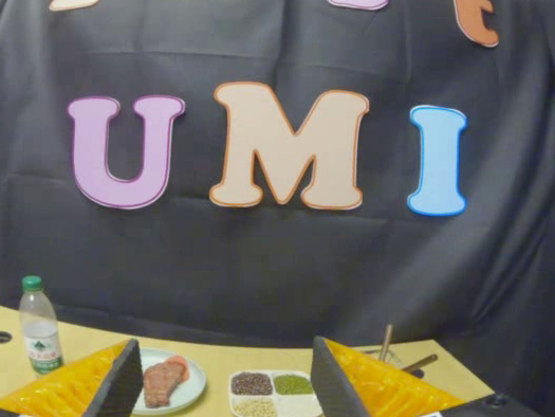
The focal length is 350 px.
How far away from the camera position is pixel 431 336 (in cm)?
80.0

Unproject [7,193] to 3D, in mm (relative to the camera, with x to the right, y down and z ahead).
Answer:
(-709, -47, 717)

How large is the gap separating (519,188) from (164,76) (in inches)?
38.69

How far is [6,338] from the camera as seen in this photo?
0.510m

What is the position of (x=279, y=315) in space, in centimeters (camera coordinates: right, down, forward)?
(1.0, 30.3, 82.0)

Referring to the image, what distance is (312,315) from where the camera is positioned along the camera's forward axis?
0.825 meters

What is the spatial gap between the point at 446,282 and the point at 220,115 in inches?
28.61

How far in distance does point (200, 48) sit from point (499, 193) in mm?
875

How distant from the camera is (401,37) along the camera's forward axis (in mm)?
800

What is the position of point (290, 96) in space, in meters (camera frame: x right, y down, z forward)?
(0.035, -0.301, 0.780)

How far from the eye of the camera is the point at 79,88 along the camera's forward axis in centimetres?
73.9

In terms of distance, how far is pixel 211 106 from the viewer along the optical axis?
2.520ft

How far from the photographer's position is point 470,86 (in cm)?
81.3

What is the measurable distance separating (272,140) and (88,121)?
0.465 meters

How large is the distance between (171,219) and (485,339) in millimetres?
947

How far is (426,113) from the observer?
0.805 meters

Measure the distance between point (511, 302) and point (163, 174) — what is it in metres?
1.015

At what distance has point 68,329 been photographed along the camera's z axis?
625 mm
